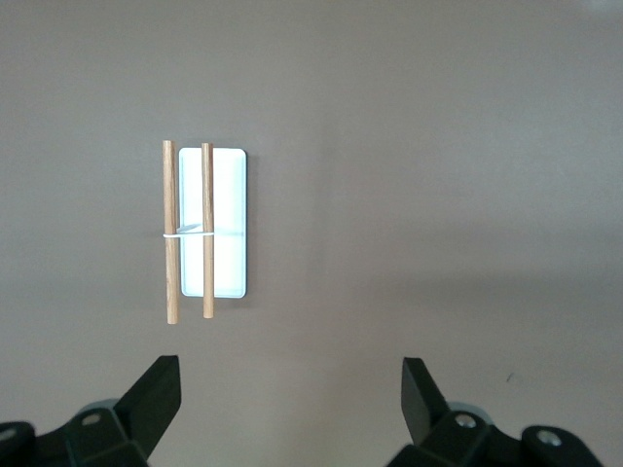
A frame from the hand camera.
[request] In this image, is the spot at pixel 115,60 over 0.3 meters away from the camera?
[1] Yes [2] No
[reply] [1] Yes
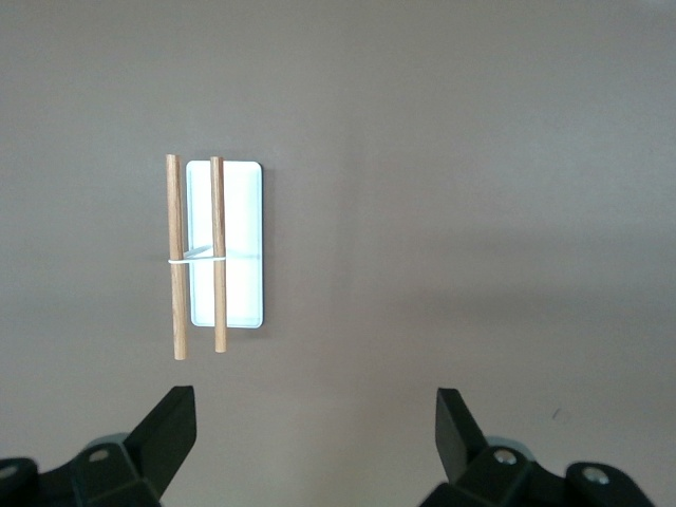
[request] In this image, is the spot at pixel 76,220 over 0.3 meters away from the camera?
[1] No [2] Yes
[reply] [2] Yes
